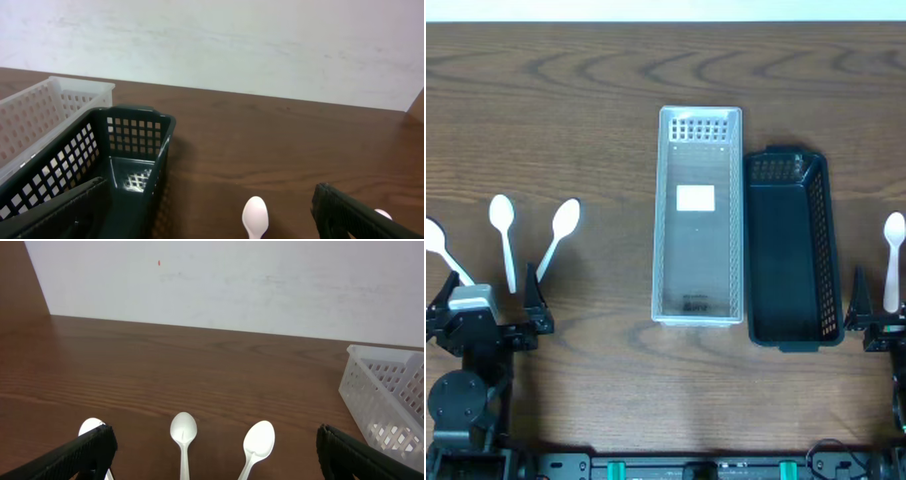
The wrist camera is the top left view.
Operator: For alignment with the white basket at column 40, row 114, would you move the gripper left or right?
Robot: left
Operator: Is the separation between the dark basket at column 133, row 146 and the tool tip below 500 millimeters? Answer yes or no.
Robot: yes
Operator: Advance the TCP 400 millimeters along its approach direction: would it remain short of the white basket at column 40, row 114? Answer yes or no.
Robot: no
